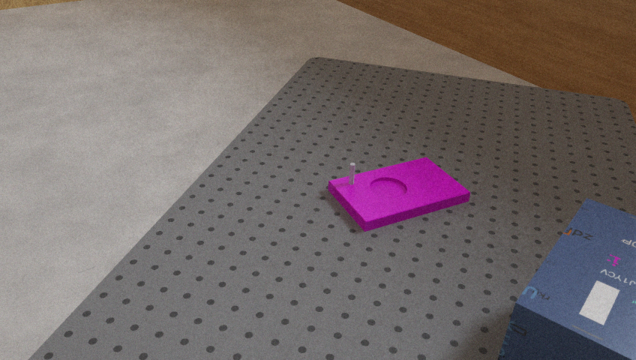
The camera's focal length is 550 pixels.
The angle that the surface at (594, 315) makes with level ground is 0 deg.
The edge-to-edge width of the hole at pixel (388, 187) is 31 mm.
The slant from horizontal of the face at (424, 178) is 0 deg.
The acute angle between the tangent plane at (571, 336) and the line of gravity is 0 deg.
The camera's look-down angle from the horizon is 33 deg.
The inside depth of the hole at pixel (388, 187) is 3 mm.
